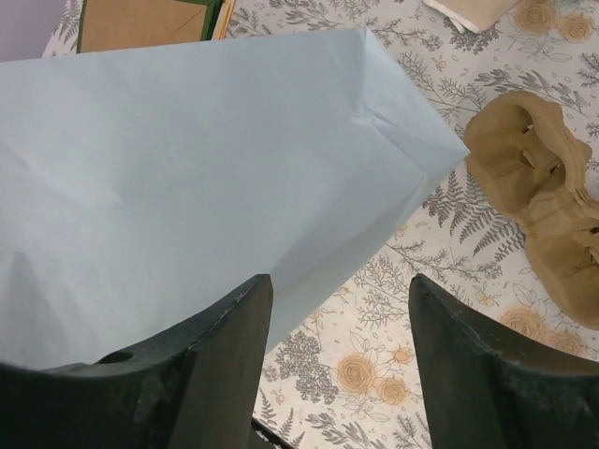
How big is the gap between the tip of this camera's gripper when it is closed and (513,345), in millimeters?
78

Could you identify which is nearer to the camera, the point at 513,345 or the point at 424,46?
the point at 513,345

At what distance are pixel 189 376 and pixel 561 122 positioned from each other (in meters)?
0.327

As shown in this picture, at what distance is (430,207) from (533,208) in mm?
103

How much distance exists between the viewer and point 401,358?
40.8 cm

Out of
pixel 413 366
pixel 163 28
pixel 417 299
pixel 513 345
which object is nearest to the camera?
pixel 513 345

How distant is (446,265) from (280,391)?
23.1cm

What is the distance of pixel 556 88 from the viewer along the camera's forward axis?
37.4 centimetres

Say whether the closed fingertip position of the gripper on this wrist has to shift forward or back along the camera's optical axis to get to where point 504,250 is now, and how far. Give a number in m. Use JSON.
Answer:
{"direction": "forward", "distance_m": 0.231}

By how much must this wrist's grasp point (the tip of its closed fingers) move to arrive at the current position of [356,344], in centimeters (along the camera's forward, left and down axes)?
(27.8, -4.6, 10.8)

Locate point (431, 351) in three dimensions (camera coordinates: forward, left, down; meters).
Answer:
(0.107, -0.036, 0.035)

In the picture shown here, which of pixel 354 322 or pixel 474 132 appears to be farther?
pixel 354 322

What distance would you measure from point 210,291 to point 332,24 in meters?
0.375

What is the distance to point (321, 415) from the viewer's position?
43.4 cm

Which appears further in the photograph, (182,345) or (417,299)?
(417,299)

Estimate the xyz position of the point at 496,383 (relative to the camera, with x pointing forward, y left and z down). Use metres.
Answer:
(0.062, -0.032, 0.026)

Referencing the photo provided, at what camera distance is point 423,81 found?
1.385ft

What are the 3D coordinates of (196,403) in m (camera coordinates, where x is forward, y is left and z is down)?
(0.077, 0.019, 0.033)

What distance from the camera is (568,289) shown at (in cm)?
33.9

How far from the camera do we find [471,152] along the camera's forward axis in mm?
378

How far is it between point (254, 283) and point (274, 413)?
0.376 meters

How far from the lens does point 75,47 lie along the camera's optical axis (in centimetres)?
60.8

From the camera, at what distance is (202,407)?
8.0 centimetres

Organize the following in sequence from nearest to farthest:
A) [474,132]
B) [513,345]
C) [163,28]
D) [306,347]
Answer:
[513,345] → [474,132] → [306,347] → [163,28]

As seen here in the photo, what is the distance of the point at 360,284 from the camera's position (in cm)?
42.9

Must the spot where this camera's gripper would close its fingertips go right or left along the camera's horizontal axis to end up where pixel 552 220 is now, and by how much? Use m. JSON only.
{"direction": "right", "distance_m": 0.197}

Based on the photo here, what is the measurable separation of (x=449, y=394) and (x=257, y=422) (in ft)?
1.383
